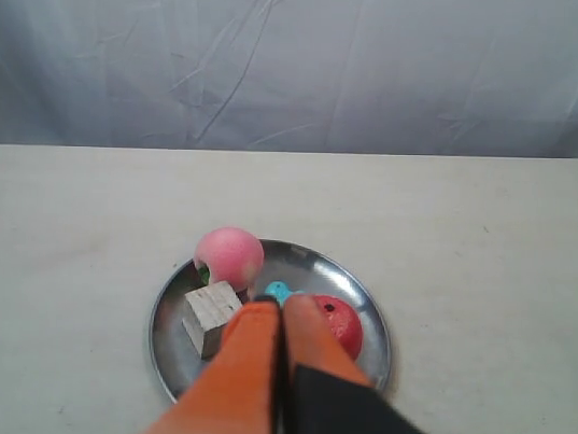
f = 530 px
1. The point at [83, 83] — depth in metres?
It's about 0.852 meters away.
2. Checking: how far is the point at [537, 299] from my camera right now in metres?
Looks like 0.715 meters.
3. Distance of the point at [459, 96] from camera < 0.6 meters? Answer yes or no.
no
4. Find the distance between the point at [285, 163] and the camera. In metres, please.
0.842 meters or so.
